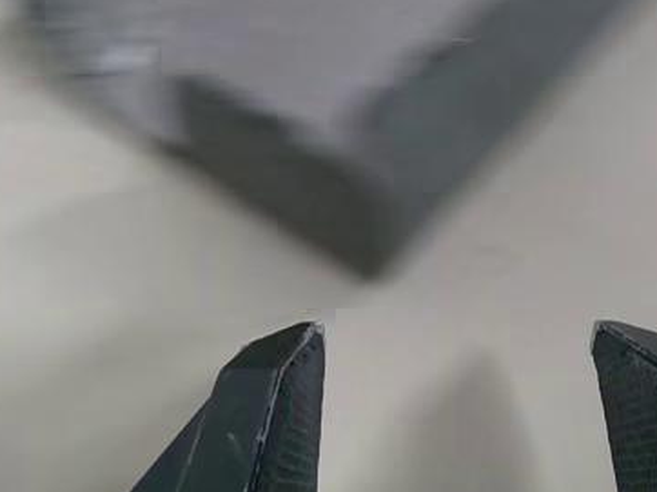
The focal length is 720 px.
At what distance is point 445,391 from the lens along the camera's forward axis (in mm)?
122

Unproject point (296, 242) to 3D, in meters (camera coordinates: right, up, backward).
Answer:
(-0.006, 0.001, -0.148)

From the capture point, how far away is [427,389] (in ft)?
0.40

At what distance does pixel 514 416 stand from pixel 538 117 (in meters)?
0.08

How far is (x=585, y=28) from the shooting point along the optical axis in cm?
16.8

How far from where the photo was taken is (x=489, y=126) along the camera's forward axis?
150 mm

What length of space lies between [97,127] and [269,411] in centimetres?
11.6

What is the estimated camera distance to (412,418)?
12.0 cm

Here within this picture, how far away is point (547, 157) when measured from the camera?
157mm

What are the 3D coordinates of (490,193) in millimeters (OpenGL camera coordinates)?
(35, 11, -152)

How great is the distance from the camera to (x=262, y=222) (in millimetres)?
151

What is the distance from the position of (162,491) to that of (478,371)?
0.235 ft

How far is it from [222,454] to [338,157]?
0.07 meters

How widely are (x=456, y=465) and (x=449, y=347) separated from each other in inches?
0.90

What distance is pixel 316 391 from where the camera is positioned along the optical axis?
0.369ft

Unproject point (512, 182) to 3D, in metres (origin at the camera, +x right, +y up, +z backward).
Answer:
(0.040, 0.014, -0.153)

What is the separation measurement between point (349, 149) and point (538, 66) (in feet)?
0.20

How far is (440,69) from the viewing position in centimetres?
13.2
